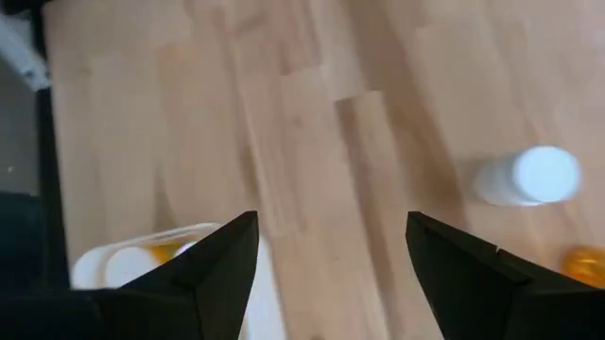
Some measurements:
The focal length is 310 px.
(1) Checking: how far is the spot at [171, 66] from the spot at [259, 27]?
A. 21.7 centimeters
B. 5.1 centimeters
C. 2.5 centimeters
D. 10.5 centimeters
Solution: D
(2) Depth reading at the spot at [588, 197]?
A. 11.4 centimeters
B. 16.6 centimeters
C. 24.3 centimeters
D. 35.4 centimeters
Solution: C
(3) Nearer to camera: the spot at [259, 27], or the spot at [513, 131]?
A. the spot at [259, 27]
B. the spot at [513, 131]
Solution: B
